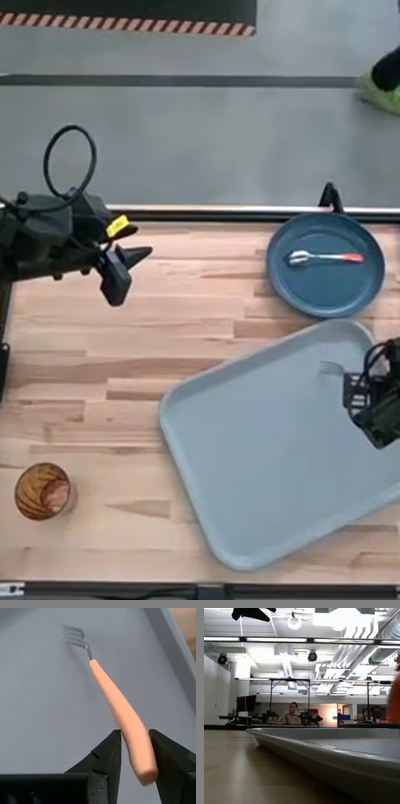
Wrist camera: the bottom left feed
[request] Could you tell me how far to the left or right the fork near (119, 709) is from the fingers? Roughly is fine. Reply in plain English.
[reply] Best guess: 0.01 meters left.
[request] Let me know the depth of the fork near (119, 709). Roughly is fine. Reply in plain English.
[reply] Roughly 0.11 meters from the viewpoint.
